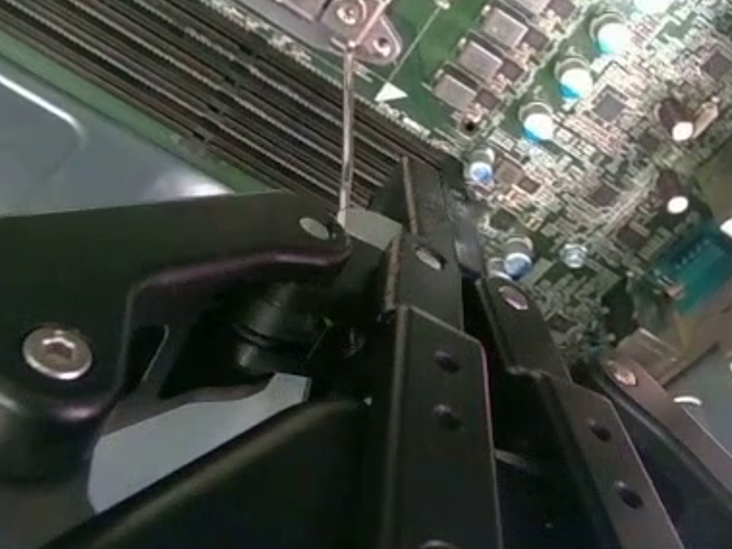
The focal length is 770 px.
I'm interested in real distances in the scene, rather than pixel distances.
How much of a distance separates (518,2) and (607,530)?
0.463 feet

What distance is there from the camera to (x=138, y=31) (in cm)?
20.6

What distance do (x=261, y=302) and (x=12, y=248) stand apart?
0.035m

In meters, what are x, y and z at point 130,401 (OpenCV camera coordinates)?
(-0.028, 0.015, 0.093)

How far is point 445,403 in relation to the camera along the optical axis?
3.34 inches

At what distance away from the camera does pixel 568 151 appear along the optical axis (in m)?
0.213

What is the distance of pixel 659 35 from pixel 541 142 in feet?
0.134

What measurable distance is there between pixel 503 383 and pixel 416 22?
0.122 m

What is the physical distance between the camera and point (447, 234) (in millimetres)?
133

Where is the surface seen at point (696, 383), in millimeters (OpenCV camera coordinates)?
(90, 30, 209)

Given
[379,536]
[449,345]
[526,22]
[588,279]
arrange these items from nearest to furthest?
[379,536]
[449,345]
[526,22]
[588,279]

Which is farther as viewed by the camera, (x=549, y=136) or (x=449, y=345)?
(x=549, y=136)

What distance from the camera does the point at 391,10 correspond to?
19.5cm

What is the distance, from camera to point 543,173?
218 millimetres

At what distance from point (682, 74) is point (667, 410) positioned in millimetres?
117

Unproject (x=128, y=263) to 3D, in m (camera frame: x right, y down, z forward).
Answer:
(-0.026, -0.001, 0.085)

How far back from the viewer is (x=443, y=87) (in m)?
0.198

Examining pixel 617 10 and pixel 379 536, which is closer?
pixel 379 536

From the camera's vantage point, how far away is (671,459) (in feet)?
0.342

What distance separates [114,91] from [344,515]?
0.177 meters

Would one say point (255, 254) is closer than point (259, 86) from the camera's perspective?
Yes

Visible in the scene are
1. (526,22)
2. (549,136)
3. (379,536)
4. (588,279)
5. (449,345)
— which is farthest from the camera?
(588,279)

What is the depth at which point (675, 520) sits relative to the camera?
10.1 cm
